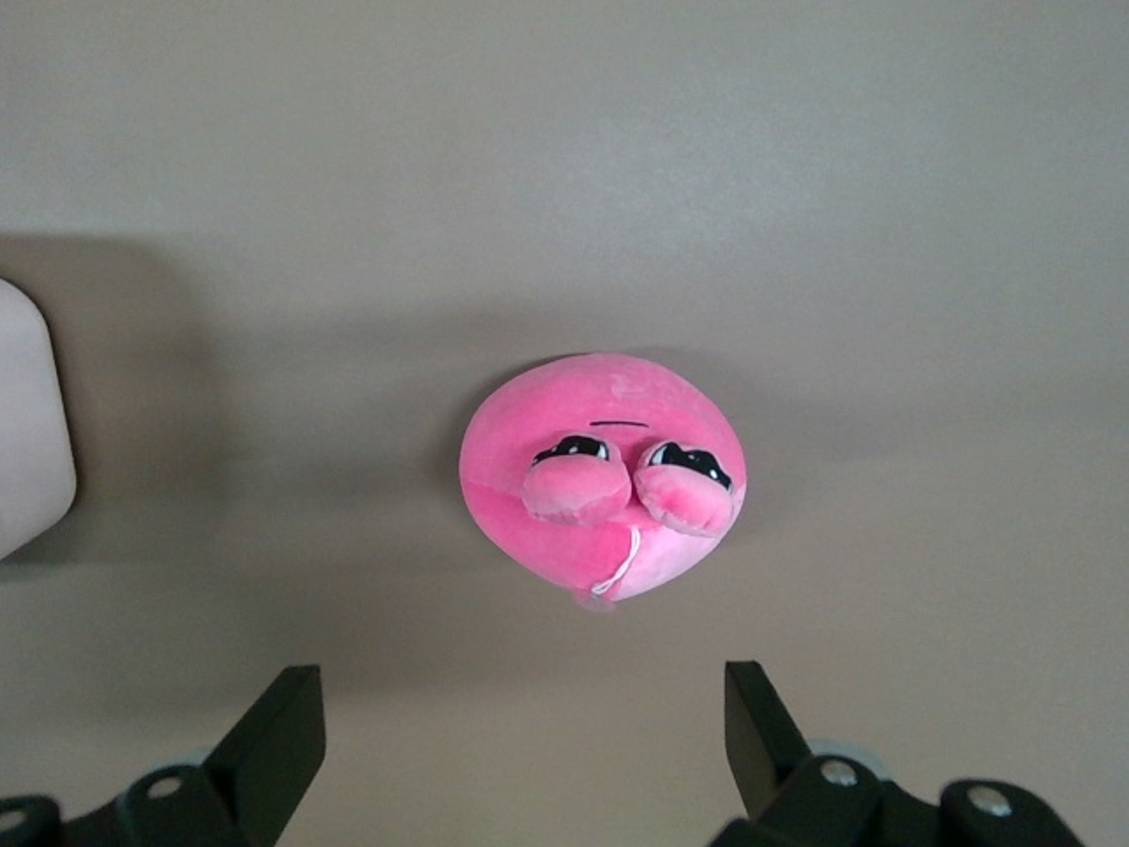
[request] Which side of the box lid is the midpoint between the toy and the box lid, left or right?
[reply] right
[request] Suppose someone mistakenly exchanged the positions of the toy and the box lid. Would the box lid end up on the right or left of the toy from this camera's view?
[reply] right
